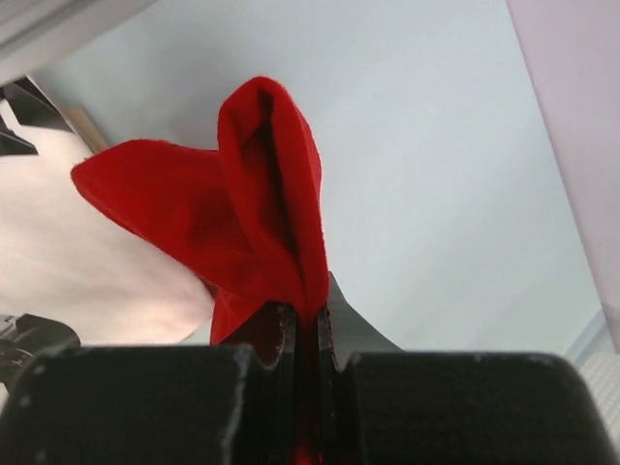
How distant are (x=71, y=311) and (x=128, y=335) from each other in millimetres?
46

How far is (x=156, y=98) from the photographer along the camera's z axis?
0.315 metres

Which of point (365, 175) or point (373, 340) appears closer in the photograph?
point (373, 340)

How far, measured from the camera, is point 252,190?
4.58 inches

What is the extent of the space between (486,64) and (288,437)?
51.3 centimetres

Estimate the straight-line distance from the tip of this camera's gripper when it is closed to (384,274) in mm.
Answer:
318

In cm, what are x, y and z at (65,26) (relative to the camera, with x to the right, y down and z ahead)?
(-19.2, -16.2, 29.1)

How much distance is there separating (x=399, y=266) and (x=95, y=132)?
34.5cm

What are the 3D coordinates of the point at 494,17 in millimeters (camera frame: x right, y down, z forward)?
(218, -262, 452)

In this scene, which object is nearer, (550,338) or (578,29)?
(578,29)

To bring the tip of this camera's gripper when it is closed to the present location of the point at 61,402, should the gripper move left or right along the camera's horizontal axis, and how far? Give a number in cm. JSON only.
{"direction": "left", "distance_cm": 1.9}

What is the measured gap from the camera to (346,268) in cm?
43.0

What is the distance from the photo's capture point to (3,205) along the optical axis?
252 mm

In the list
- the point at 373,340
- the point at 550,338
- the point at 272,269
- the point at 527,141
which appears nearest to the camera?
the point at 373,340

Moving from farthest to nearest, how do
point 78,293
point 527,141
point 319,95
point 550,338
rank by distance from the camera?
point 550,338
point 527,141
point 319,95
point 78,293

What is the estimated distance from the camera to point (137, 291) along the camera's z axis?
0.298 m

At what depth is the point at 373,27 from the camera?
38.7cm

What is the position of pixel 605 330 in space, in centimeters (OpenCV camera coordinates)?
(55.6, 18.1, 71.2)

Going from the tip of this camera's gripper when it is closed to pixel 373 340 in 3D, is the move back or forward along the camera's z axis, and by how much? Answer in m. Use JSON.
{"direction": "back", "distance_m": 0.067}

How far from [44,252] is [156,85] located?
6.18 inches

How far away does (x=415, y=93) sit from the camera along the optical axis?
424 mm

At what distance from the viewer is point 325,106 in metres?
0.381

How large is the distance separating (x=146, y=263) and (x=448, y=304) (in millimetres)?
387

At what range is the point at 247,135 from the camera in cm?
11.6

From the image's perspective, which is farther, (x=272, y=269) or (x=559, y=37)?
(x=559, y=37)

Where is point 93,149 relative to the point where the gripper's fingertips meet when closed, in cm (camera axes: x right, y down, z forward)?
(-16.1, -8.1, 12.8)

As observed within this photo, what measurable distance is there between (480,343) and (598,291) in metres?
0.294
